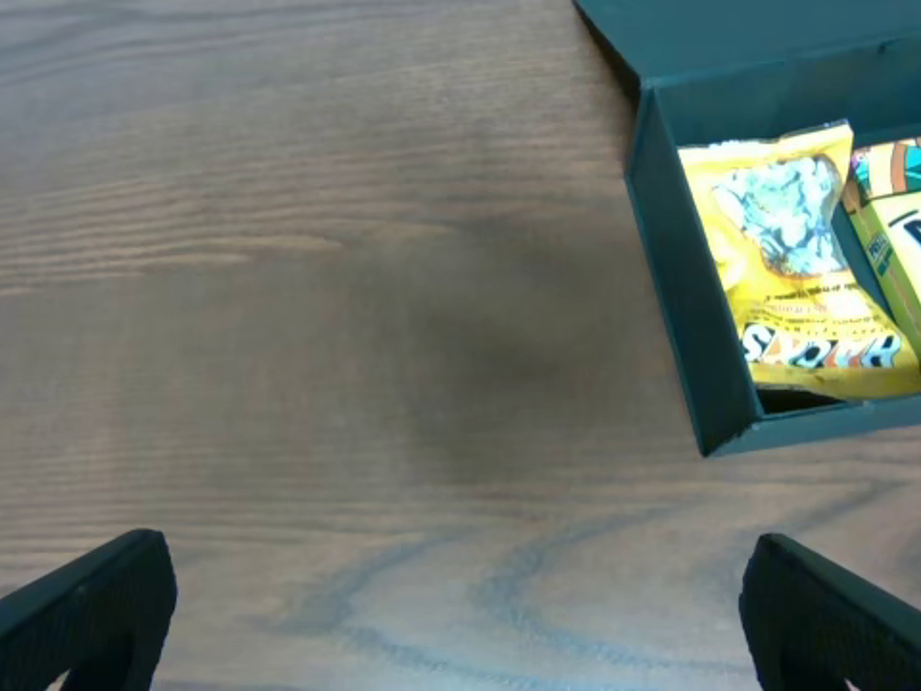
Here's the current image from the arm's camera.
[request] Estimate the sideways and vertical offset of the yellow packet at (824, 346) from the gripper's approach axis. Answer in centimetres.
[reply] right by 18.4; down by 6.2
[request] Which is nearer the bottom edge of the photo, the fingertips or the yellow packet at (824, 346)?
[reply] the fingertips
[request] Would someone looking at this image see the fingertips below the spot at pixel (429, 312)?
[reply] yes
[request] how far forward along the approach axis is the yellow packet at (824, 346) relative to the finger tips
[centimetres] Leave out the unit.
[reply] 20.3
